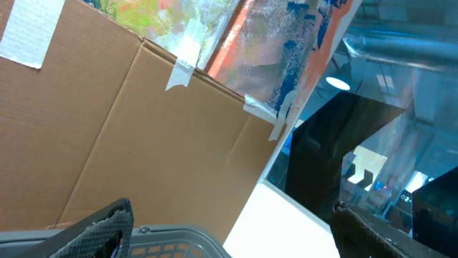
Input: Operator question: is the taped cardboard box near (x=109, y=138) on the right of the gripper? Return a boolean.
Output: false
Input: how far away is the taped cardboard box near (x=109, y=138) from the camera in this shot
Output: 0.466 m
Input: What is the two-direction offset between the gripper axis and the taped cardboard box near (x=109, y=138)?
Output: 0.245 m left, 0.150 m down
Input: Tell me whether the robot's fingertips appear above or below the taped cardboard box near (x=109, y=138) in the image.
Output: below
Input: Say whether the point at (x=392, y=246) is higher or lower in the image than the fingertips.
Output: lower
